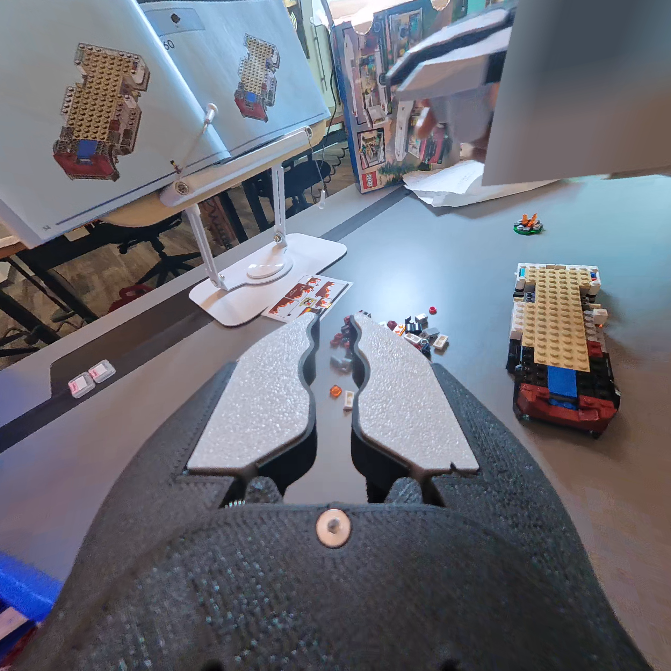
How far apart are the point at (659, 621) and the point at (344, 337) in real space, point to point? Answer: 25.0 cm
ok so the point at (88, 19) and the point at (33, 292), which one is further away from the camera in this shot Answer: the point at (33, 292)
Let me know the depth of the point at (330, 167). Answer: 215.8 cm
